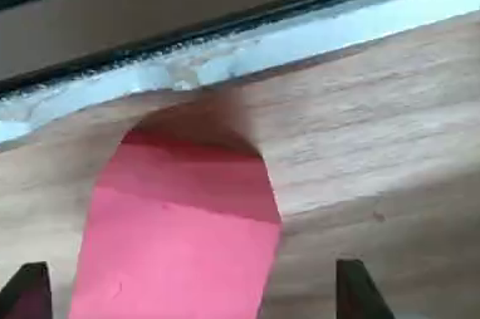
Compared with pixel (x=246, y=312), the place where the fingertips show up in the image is higher.
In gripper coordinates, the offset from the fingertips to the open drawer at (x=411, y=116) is 3.5 inches right, 1.5 inches up and 2.3 inches forward.
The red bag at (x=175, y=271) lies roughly 0.4 inches from the fingertips.
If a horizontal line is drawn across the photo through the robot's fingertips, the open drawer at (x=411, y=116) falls above it.
